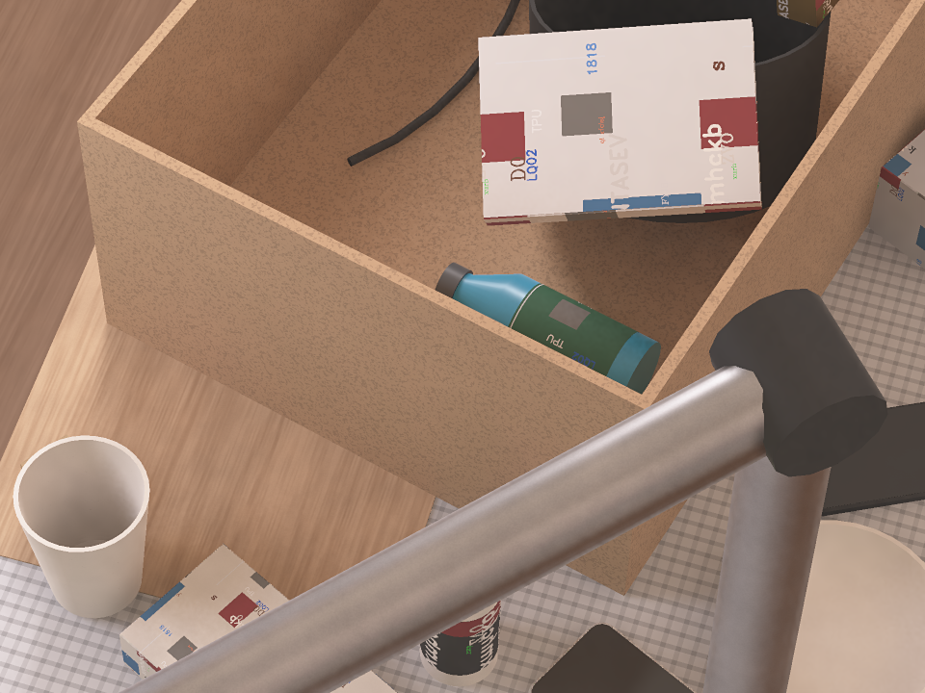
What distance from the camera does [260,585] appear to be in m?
1.865

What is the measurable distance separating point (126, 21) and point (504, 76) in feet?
4.229

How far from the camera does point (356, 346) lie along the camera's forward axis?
1.856m

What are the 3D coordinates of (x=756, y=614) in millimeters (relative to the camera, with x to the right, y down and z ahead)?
(138, 126, 1402)

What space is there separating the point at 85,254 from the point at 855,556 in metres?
1.239

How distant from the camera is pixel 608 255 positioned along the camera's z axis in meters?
2.053

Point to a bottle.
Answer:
(557,323)

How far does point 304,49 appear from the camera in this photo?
2.089m

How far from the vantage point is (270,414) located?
1981 millimetres

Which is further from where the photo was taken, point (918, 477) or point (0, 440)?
point (0, 440)

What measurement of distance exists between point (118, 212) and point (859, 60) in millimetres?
578

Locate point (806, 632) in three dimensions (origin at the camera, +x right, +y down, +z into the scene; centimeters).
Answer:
(21.7, 18.1, 189.3)

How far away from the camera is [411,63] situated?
7.035 ft

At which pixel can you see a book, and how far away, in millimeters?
[619,122], 1885 millimeters

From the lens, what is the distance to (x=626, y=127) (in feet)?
6.180

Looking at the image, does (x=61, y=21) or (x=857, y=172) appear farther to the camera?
(x=61, y=21)

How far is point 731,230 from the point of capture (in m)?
2.066

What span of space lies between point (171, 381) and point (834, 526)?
17.67 inches
